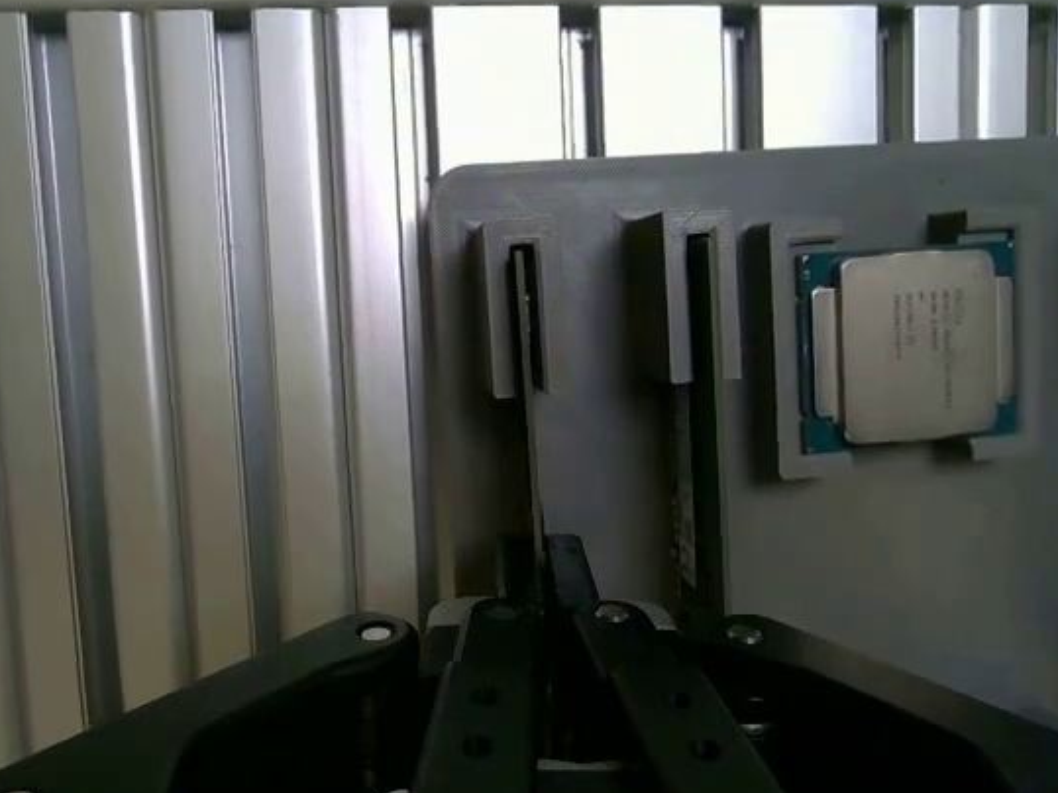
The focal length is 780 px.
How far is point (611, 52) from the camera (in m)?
0.180
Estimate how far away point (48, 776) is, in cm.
7.5
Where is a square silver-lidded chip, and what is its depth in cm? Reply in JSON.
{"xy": [919, 348], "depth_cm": 16.9}
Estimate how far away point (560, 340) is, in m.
0.160
